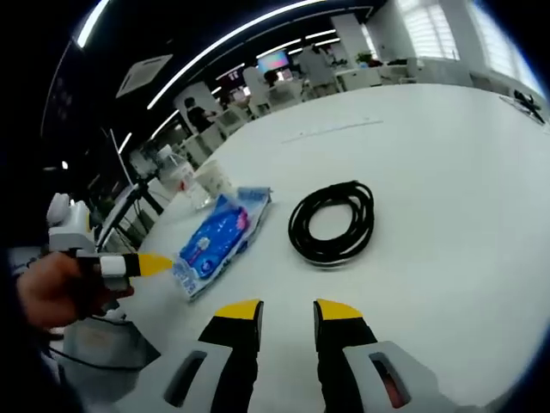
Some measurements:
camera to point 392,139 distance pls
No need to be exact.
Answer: approx. 12 inches
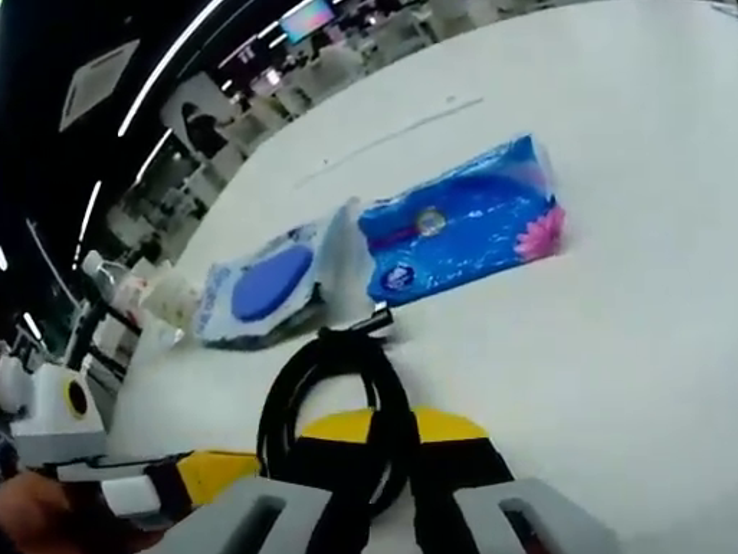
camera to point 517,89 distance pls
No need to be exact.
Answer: approx. 11 inches
